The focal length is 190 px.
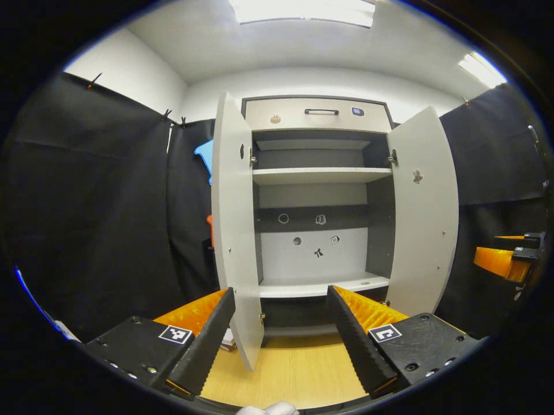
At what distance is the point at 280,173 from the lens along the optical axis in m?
0.510

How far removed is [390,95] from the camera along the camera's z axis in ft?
3.986

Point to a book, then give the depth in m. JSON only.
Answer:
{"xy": [227, 341], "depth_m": 0.534}

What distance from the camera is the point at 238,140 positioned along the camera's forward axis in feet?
1.241

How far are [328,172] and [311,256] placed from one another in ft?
1.404

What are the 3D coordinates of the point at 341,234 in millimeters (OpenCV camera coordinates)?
(278, 134, 756)

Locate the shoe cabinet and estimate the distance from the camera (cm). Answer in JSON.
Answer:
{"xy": [314, 196], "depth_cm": 76.9}

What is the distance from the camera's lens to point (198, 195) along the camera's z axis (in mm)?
945

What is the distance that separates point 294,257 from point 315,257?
93 millimetres

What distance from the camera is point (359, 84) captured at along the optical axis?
1.243 meters

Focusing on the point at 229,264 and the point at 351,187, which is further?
the point at 351,187

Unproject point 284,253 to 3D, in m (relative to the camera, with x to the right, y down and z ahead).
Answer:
(0.032, 0.223, 0.757)

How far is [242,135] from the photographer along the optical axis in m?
0.406

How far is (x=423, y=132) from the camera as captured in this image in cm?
31.7

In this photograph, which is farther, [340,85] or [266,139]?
[340,85]

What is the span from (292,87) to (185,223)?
149.6 centimetres

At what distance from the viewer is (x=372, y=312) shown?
88 millimetres

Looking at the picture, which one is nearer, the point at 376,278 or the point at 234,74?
the point at 376,278

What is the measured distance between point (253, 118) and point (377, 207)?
1.884 feet
